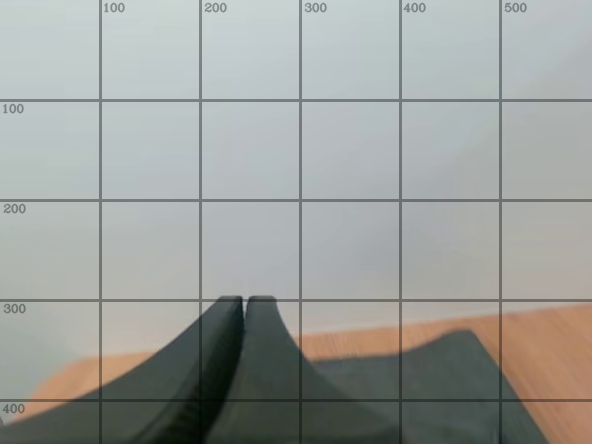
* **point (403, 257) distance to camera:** 505 millimetres
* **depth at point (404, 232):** 494 millimetres
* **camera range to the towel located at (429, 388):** 465 millimetres
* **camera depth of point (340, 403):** 67 millimetres
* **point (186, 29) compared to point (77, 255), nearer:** Point (186, 29)
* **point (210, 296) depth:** 535 millimetres
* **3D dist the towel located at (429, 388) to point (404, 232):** 163 millimetres
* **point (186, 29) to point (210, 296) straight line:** 298 millimetres
